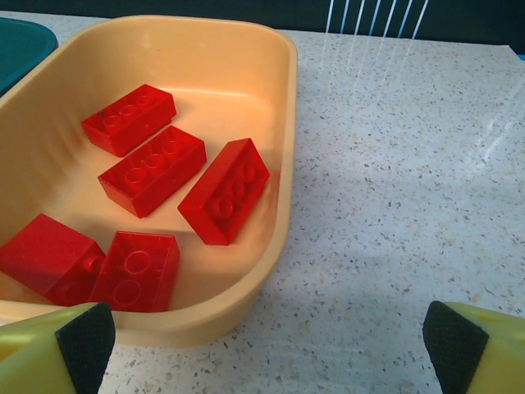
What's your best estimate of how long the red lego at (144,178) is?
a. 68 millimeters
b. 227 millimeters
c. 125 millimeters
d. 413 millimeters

a.

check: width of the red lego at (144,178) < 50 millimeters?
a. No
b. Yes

b.

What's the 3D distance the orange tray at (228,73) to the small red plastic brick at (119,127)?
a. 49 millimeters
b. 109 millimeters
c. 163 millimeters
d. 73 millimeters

b.

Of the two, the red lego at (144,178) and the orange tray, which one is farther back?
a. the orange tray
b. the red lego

a.

